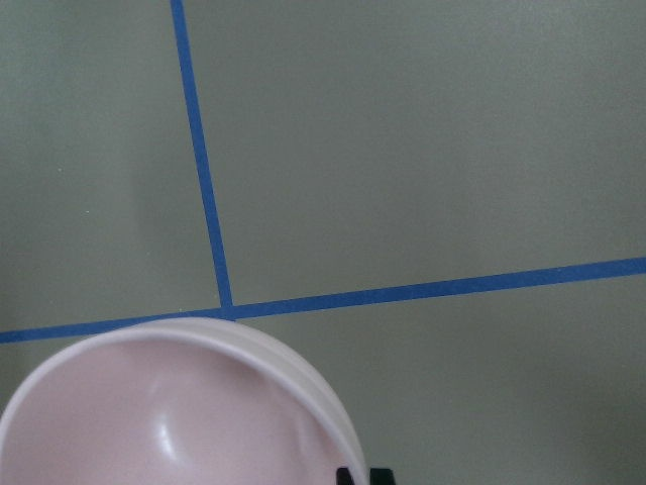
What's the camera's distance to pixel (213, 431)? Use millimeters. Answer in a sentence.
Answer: Pixel (213, 431) appears at a camera distance of 198 mm.
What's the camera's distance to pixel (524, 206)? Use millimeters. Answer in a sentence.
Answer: Pixel (524, 206) appears at a camera distance of 295 mm.
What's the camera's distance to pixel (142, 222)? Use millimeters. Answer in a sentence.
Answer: Pixel (142, 222) appears at a camera distance of 367 mm.
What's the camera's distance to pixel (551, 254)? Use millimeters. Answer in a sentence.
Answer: Pixel (551, 254) appears at a camera distance of 292 mm.
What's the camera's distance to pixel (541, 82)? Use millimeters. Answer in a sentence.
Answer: Pixel (541, 82) appears at a camera distance of 289 mm.
